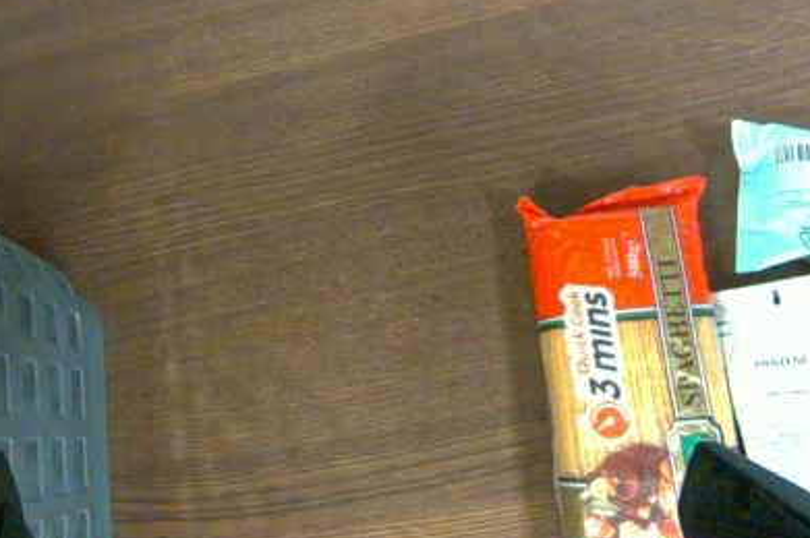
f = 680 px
> Is the gripper more to the left than the orange spaghetti pack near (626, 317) is? Return a boolean.
true
> The orange spaghetti pack: still ahead of the fingertips after they advance 40 centimetres in the direction they face? Return a boolean.
false
